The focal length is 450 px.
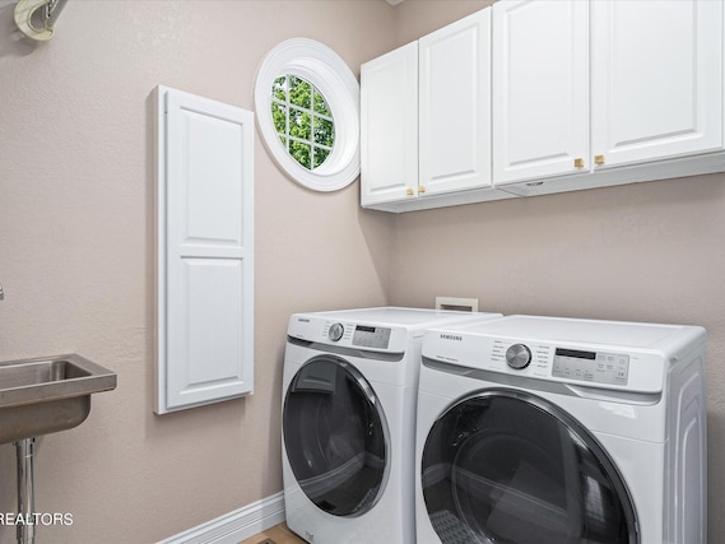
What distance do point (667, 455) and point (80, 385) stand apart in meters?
1.52

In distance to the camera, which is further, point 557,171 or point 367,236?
point 367,236

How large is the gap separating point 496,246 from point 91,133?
71.0 inches

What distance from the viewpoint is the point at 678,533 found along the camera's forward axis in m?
1.19

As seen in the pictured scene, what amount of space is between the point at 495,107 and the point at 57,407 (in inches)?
74.0

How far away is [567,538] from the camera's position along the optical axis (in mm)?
1156

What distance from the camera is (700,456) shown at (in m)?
1.48

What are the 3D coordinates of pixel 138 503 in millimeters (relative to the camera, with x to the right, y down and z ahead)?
(-851, 881, 1725)

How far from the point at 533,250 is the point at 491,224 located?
26cm

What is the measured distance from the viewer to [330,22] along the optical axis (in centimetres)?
242

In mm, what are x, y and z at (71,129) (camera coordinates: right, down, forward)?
(-1009, -496, 1579)

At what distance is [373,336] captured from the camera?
1686mm

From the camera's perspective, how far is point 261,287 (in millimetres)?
2110

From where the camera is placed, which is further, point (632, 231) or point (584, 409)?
point (632, 231)

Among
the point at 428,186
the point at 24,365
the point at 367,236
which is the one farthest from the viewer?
the point at 367,236

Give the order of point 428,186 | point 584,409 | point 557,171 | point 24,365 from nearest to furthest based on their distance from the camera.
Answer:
point 584,409, point 24,365, point 557,171, point 428,186

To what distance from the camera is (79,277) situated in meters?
1.59

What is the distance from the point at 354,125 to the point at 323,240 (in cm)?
69

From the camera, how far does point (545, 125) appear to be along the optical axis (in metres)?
1.76

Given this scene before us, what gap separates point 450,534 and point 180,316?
1228 mm

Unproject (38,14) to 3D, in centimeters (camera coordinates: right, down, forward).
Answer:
(-104, -83, 146)

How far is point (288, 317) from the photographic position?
7.27ft

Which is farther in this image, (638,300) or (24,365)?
(638,300)
